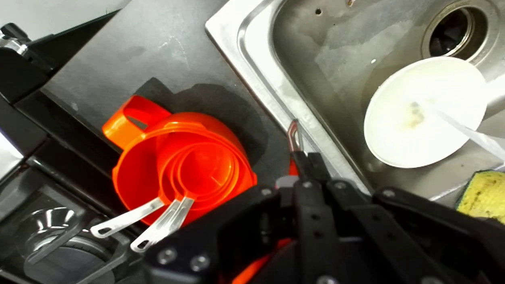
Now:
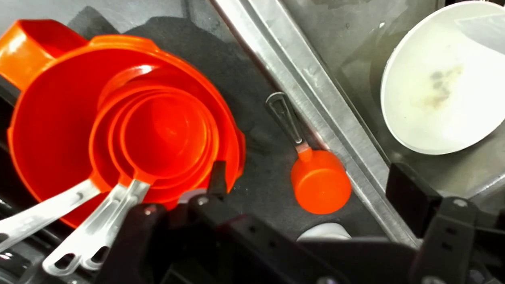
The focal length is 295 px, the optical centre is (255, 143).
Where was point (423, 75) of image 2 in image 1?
[402, 105]
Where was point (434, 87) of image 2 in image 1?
[412, 112]
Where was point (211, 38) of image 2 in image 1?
[235, 97]
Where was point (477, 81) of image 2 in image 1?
[446, 111]
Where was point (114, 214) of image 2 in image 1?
[172, 217]
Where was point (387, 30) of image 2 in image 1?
[377, 65]
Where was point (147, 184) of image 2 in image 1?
[192, 199]
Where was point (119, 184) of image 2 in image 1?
[176, 200]
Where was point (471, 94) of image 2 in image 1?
[441, 121]
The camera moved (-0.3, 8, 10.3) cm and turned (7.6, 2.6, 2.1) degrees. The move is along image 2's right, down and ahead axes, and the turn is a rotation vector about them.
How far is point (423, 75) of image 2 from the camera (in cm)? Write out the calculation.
In image 1: (402, 105)
Lens distortion: small
With the camera's turn undone = (402, 105) rotated by (-7.6, -2.6, -2.1) degrees = (384, 140)
Parallax in y = 140 - 75 = 65 px
Pixels from centre = 140 - 143 = -3 px
Depth = (focal length * move down - pixels from centre * move ahead) / parallax = (295 * 8 - (-3) * 10.3) / 65 = (2360 - (-30.9)) / 65 = 2390.9 / 65 = 36.8 cm
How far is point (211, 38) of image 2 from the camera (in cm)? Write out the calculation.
In image 1: (235, 97)
Lens distortion: small
With the camera's turn undone = (235, 97) rotated by (-7.6, -2.6, -2.1) degrees = (221, 137)
Parallax in y = 137 - 38 = 99 px
Pixels from centre = 137 - 143 = -6 px
Depth = (focal length * move down - pixels from centre * move ahead) / parallax = (295 * 8 - (-6) * 10.3) / 99 = (2360 - (-61.8)) / 99 = 2421.8 / 99 = 24.5 cm
